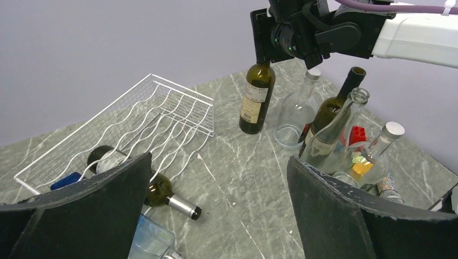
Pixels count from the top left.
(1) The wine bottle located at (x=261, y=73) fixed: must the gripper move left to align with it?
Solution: No.
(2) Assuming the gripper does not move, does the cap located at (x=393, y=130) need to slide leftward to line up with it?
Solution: Yes.
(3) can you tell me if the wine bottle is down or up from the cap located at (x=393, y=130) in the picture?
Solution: Up.
